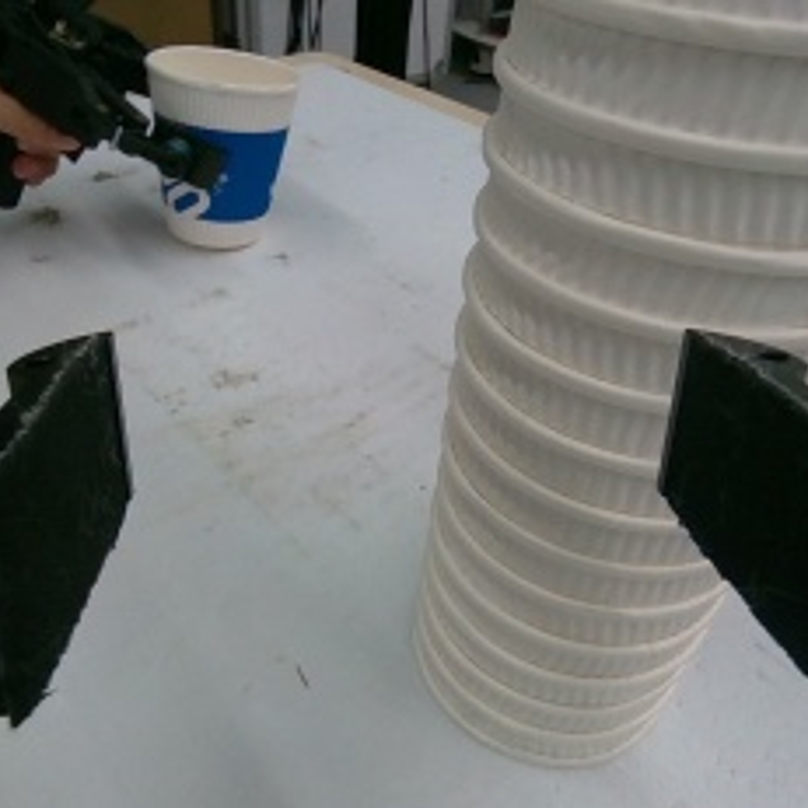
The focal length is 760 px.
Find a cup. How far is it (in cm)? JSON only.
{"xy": [218, 89], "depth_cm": 37.5}
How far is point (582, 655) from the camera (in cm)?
18.0
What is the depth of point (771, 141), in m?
0.103
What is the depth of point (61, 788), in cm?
20.8
